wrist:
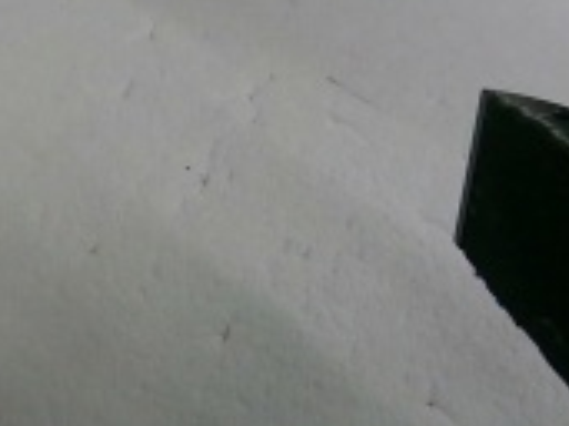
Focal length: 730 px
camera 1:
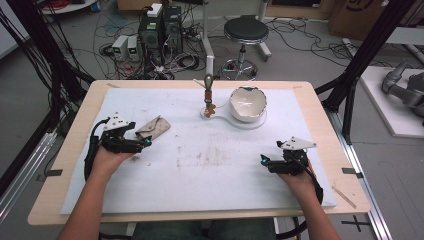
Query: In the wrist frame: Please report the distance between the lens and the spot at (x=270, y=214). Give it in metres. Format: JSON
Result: {"value_m": 0.146}
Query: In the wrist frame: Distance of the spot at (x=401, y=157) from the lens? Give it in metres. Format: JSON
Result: {"value_m": 0.162}
